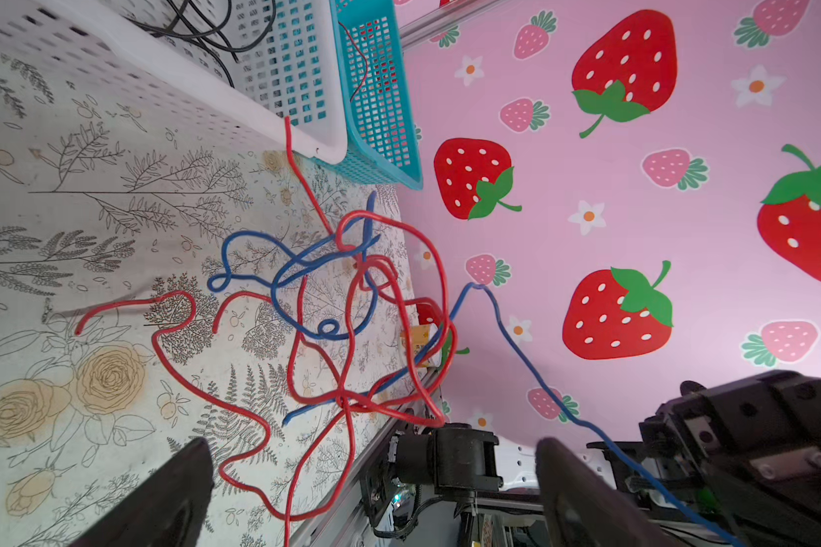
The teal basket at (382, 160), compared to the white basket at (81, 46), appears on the right side in the image.
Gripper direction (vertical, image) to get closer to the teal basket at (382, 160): up.
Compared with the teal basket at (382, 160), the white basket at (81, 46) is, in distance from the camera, closer.
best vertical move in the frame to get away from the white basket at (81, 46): down
